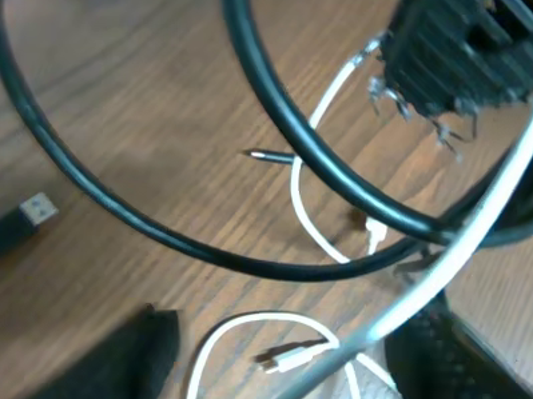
Question: Looking at this photo, what's the depth of the USB plug @ (22,223)?
Answer: 21.5 centimeters.

Question: How far must the arm move sideways so the gripper is aligned with the USB plug @ (22,223)?
Answer: 13.0 centimeters left.

